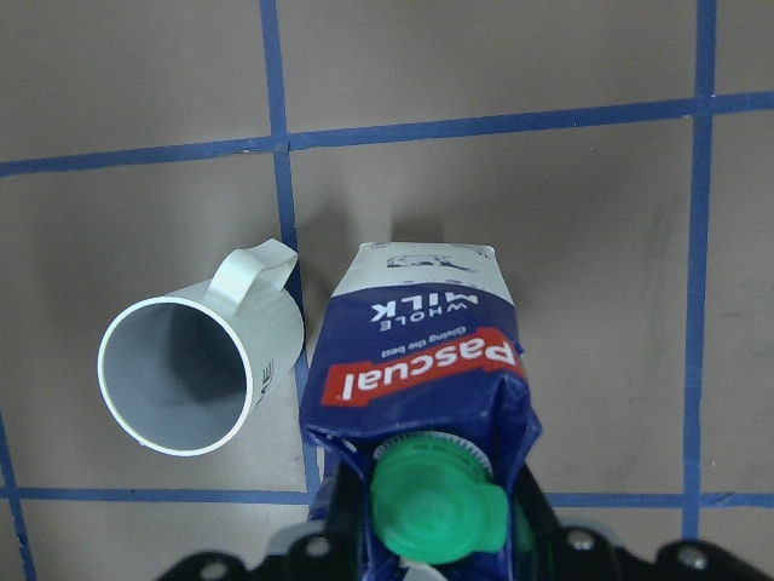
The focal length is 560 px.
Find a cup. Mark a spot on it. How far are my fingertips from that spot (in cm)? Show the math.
Where the fingertips would meet: pixel (430, 493), depth ≈ 16.0 cm
Cup: pixel (189, 360), depth ≈ 35.3 cm
Ahead = object depth - fingertip depth = 35.3 - 16.0 = 19.3 cm
Right of the fingertips ≈ -13.7 cm
Down from the fingertips ≈ -1.4 cm
Straight-line distance = √(ahead² + right² + down²) = √(19.3² + (-13.7)² + (-1.4)²) = 23.7 cm
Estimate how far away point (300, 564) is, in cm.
10.6
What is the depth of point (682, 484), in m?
0.351
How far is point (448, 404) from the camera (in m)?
0.146
